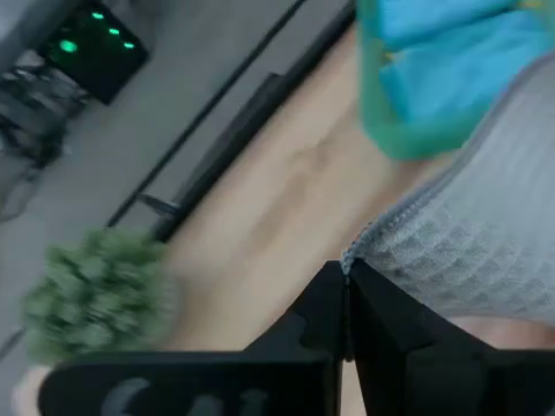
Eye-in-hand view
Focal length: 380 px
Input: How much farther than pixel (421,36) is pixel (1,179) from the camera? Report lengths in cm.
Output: About 258.7 centimetres.
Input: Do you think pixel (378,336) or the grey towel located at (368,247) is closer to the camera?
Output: Pixel (378,336).
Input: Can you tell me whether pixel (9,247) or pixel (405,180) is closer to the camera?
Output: Pixel (405,180).
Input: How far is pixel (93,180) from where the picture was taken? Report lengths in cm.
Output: About 238.8 centimetres.
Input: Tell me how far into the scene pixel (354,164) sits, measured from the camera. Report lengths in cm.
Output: About 41.6 centimetres.
